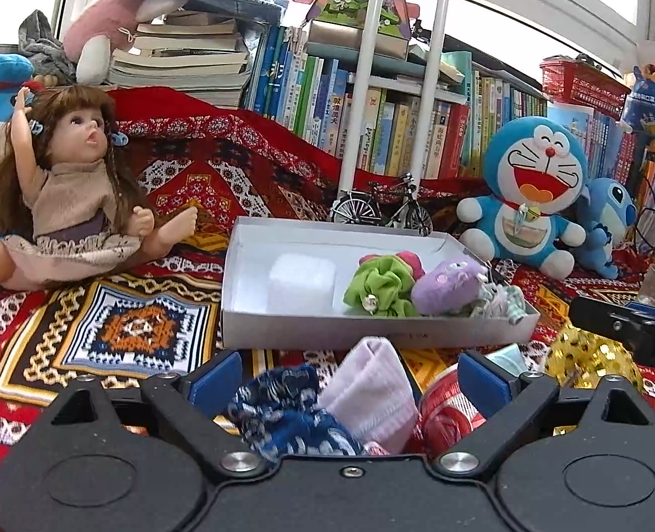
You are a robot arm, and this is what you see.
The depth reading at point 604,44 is 64 cm.
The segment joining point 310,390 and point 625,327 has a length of 17 cm.
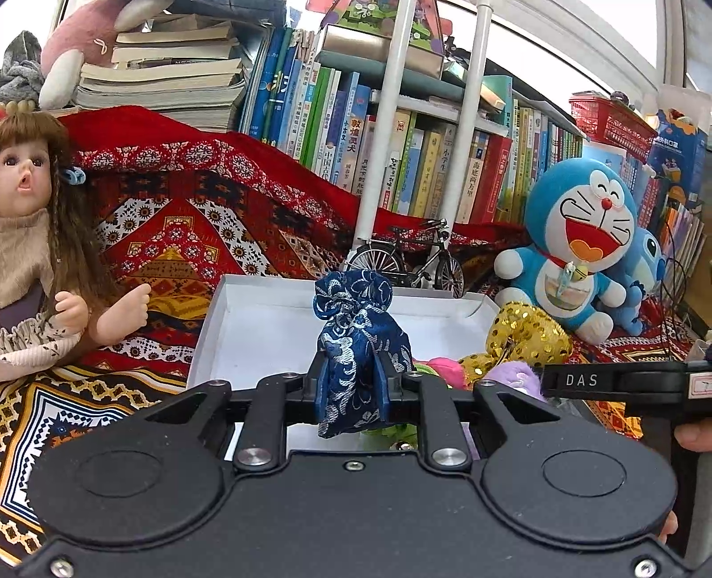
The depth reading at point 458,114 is 37 cm.
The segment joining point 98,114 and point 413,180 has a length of 39 cm.
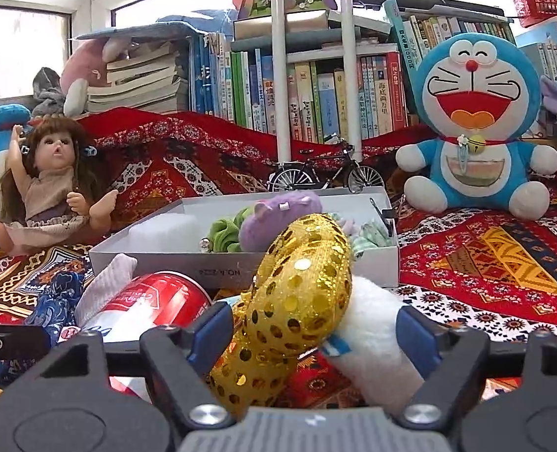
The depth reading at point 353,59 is 50 cm.
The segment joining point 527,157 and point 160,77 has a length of 55 cm.
